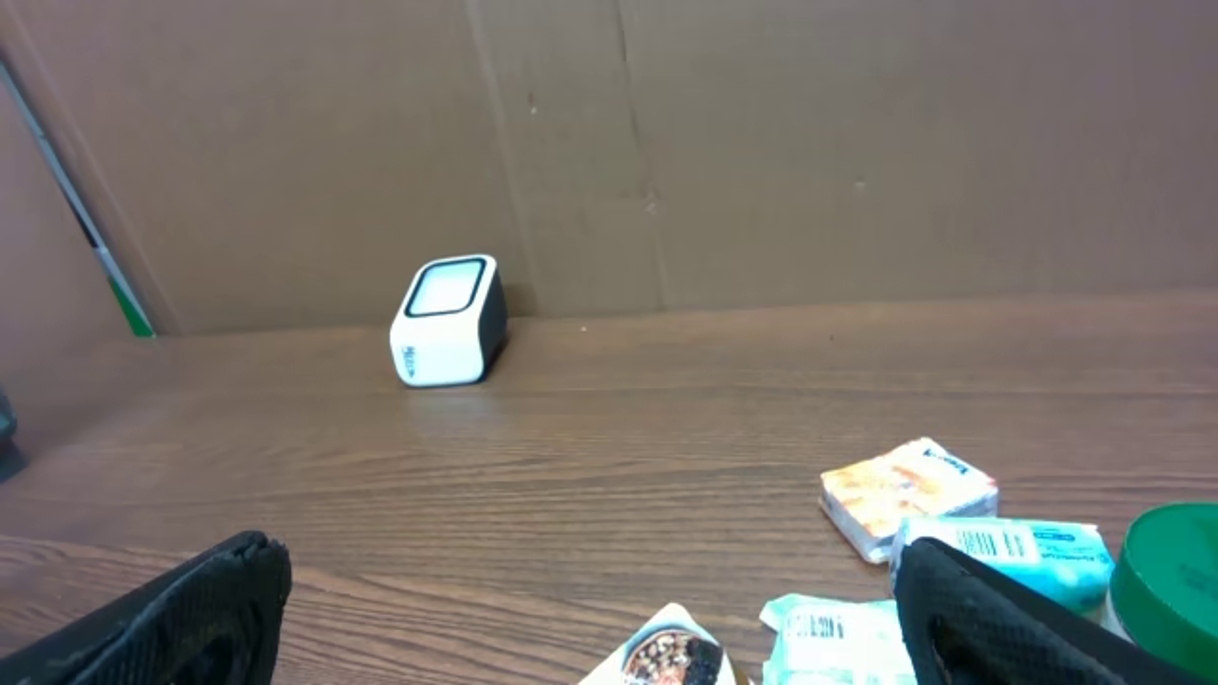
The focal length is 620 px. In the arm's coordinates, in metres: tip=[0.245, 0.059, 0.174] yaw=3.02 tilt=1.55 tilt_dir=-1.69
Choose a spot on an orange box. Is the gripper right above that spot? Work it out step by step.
Orange box: pixel (912, 497)
Going straight down, the gripper lands: below the image
Offset right in the image ≈ 0.132 m
Offset up in the image ≈ 0.180 m
Image right, in the arm's axes = (cos(yaw), sin(yaw)) = (cos(3.02), sin(3.02)) = (-0.993, 0.121)
Image up, in the arm's axes = (-sin(yaw), cos(yaw)) = (-0.121, -0.993)
Move = offset right · image right + offset up · image up = 0.132 · (-0.993, 0.121) + 0.180 · (-0.121, -0.993) = (-0.153, -0.163) m
Target = tip + move = (0.245, 0.059) + (-0.153, -0.163) = (0.092, -0.104) m
Length of the move = √((-0.153)² + (-0.163)²) = 0.224 m
Lined up (within 0.02 m)? 0.224 ≥ 0.02, so no
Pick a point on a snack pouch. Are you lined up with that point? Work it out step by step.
Snack pouch: pixel (670, 655)
Going straight down, the gripper lands: below the image
Offset right in the image ≈ 0.000 m
Offset up in the image ≈ 0.098 m
Image right, in the arm's axes = (cos(yaw), sin(yaw)) = (cos(3.02), sin(3.02)) = (-0.993, 0.121)
Image up, in the arm's axes = (-sin(yaw), cos(yaw)) = (-0.121, -0.993)
Move = offset right · image right + offset up · image up = 0.000 · (-0.993, 0.121) + 0.098 · (-0.121, -0.993) = (-0.012, -0.097) m
Target = tip + move = (0.245, 0.059) + (-0.012, -0.097) = (0.233, -0.038) m
Length of the move = √((-0.012)² + (-0.097)²) = 0.098 m
Lined up (within 0.02 m)? 0.098 ≥ 0.02, so no
